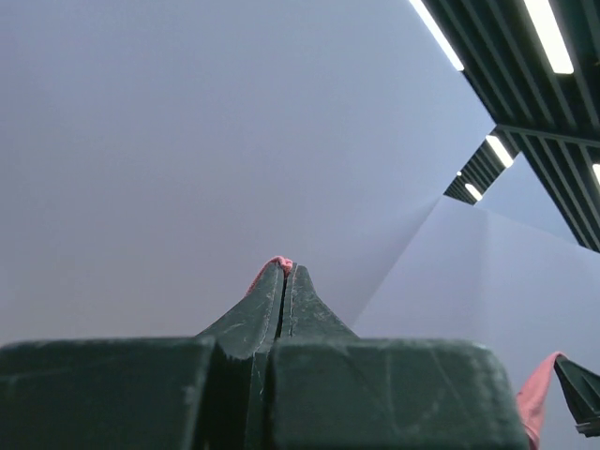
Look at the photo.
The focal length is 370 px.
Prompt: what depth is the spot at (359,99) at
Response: 89.2 cm.

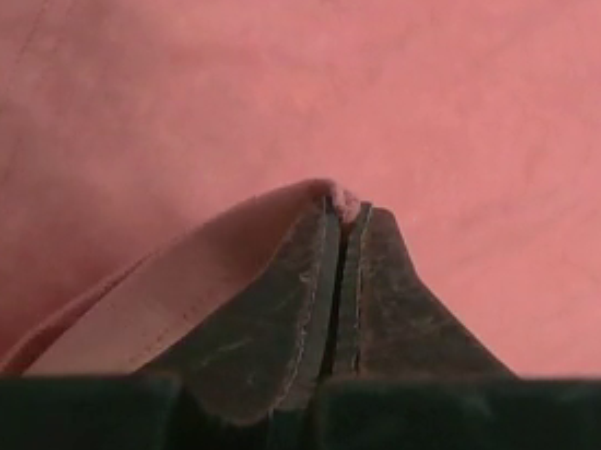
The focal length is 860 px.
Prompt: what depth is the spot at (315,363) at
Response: 8.4 cm.

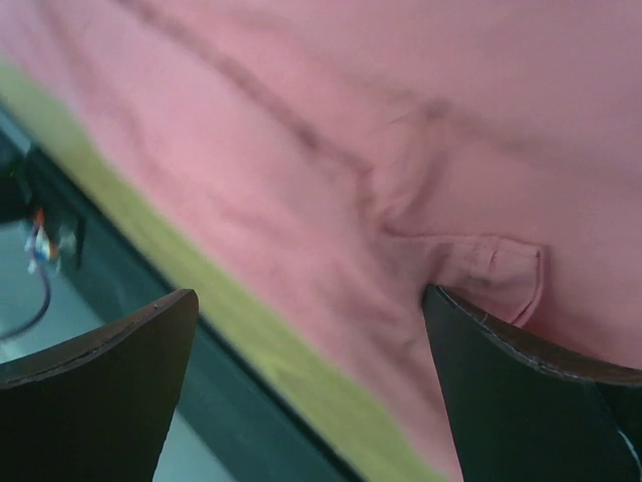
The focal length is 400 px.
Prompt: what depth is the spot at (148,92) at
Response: 24.9 cm.

